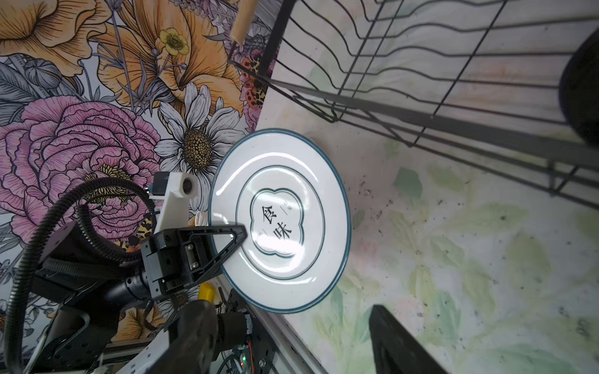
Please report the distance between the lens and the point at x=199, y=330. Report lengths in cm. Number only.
7.5

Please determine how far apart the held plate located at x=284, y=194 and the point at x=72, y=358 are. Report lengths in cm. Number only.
30.7

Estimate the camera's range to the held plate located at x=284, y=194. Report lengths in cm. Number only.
23.0

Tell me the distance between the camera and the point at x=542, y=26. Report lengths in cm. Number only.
20.1

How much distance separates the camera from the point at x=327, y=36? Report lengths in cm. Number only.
46.1

